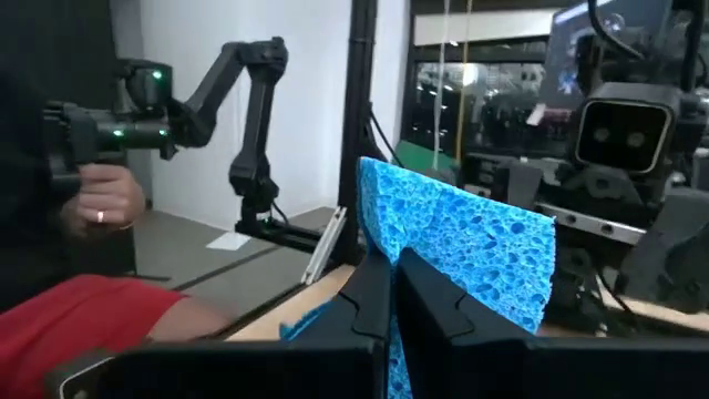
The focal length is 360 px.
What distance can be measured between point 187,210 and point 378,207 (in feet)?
11.312

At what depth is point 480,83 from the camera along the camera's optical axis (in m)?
3.072

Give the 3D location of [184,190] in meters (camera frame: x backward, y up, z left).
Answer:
(-3.146, 0.078, 1.561)

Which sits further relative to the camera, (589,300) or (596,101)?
(589,300)

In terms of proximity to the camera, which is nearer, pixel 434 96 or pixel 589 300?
pixel 589 300

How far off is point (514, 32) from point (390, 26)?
97.8cm

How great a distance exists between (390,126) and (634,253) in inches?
121.09

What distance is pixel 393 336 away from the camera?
9.3 cm

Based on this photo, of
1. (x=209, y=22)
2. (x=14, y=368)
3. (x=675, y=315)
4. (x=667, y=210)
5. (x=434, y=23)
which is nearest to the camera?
(x=667, y=210)

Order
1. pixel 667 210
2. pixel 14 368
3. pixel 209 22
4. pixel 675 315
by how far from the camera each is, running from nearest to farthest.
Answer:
pixel 667 210 → pixel 14 368 → pixel 675 315 → pixel 209 22

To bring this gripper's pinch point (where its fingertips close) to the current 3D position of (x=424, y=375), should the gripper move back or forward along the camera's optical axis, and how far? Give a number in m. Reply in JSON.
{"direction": "back", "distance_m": 0.037}

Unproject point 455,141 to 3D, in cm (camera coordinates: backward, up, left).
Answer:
(-320.5, 51.4, -84.0)

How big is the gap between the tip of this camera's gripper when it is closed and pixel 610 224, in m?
0.180

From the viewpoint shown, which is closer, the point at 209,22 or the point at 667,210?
the point at 667,210

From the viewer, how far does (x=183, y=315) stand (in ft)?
1.599

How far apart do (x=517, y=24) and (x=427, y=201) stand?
3.192m

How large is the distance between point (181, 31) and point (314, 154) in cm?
131.9

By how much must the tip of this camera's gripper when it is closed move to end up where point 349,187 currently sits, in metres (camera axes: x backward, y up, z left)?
(-0.525, 0.038, 0.032)

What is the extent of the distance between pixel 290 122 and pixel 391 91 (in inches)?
36.45

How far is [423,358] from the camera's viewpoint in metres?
0.072

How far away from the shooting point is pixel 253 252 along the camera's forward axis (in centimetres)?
266.4

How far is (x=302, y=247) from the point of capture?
0.724m

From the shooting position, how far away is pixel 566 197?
240mm

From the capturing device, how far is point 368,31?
56.8 cm

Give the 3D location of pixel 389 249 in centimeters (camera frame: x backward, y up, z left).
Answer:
(-9.5, -1.3, -0.7)

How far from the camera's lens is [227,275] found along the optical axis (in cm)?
225.2

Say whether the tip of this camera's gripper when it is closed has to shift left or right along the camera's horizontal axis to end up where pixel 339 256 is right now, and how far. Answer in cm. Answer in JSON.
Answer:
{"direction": "left", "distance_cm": 5.1}
